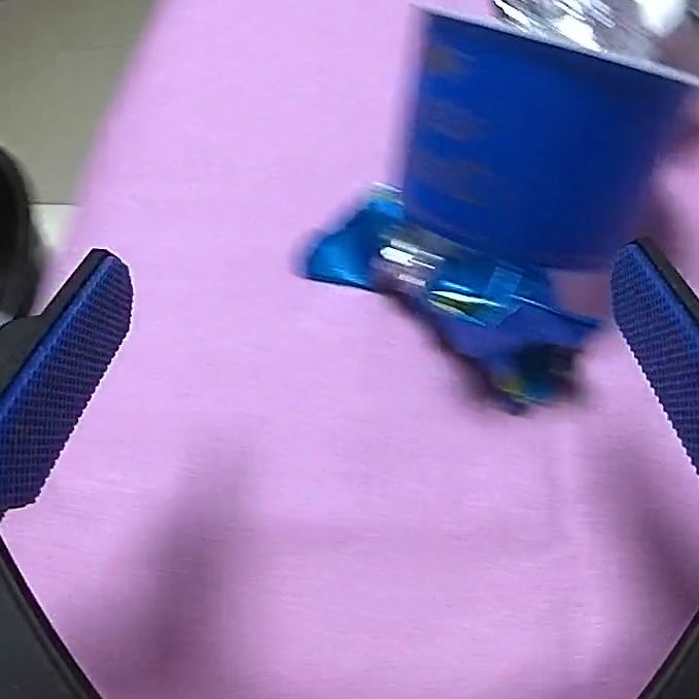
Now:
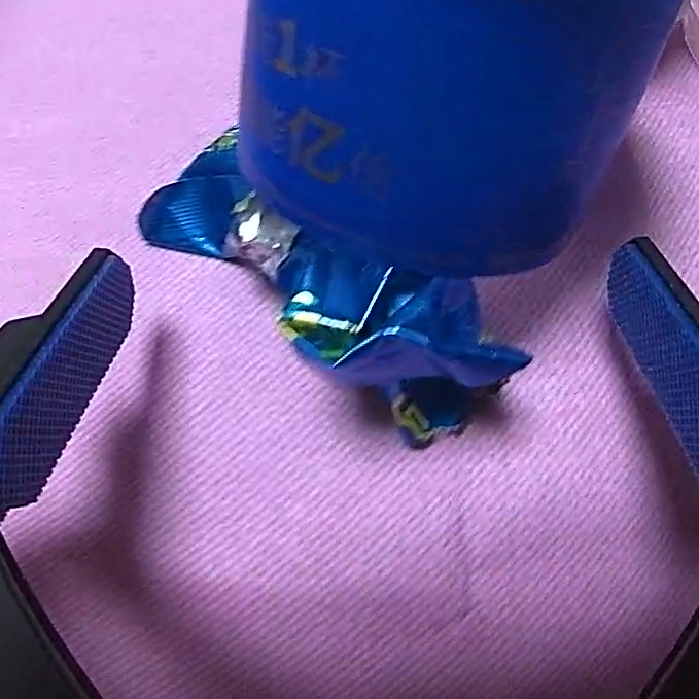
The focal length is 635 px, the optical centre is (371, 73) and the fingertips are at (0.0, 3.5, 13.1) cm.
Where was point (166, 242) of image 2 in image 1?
[317, 276]
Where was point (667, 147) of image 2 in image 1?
[687, 206]
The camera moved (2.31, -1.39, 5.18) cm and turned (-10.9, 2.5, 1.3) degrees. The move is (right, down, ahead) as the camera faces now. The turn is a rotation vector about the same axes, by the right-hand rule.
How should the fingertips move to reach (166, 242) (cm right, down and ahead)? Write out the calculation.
Same point in image 1: (317, 276)
Lens distortion: too large to triangulate
Depth: about 13.8 cm
Right of the camera: about -4.8 cm
Down from the camera: about 3.9 cm
From the fingertips = (right, down, depth) - fingertips = (-4.8, 3.9, 13.8) - (0.0, 3.5, 13.1) = (-4.8, 0.4, 0.7) cm
Between the fingers? maybe
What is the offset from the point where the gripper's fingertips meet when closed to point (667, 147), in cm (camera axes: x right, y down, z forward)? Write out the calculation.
Same point in image 1: (687, 206)
Lens distortion: too large to triangulate
Depth: about 15.1 cm
Right of the camera: about 7.7 cm
Down from the camera: about 1.9 cm
From the fingertips = (right, down, depth) - fingertips = (7.7, 1.9, 15.1) - (0.0, 3.5, 13.1) = (7.7, -1.6, 2.0) cm
Between the fingers? no
